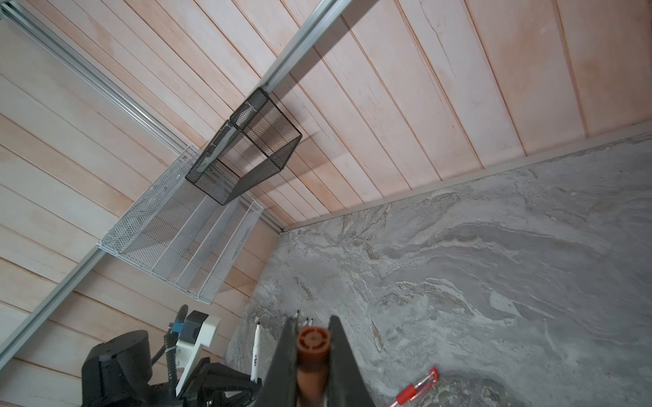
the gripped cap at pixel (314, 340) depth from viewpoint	7.6 cm
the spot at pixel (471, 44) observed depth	33.2 cm
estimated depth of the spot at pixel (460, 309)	32.6 cm
